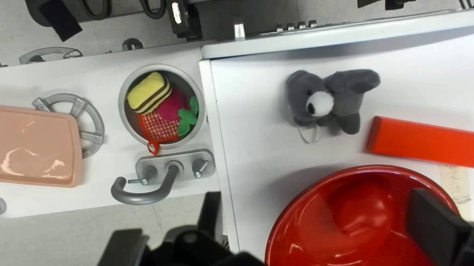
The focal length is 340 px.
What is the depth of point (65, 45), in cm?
101.7
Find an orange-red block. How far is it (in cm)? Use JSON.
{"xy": [427, 142], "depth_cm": 27.9}
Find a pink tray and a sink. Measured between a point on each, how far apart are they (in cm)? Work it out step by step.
Pink tray: pixel (18, 143), depth ≈ 63.4 cm
Sink: pixel (123, 104), depth ≈ 64.0 cm
Gap in the image plane ≈ 20.6 cm
Depth gap = 64.0 - 63.4 = 0.6 cm
Total distance = √(gap in the image plane² + depth gap²) = √(20.6² + 0.6²) = 20.6 cm
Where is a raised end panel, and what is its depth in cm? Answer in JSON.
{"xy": [358, 35], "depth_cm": 21.4}
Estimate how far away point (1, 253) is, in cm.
122.6
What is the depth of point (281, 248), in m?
0.292
